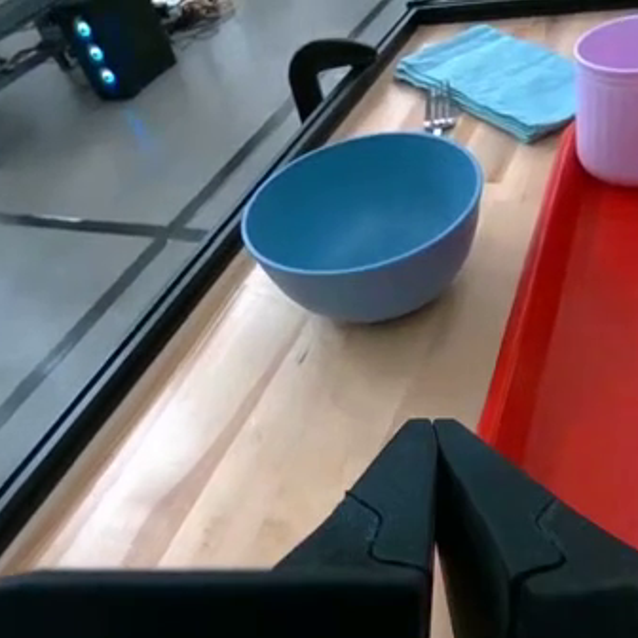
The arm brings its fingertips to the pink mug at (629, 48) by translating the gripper 6 inches right, 4 inches up and 15 inches forward.
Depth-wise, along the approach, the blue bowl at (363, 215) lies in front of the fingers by 14 inches.
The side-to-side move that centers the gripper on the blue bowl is 1 inch left.
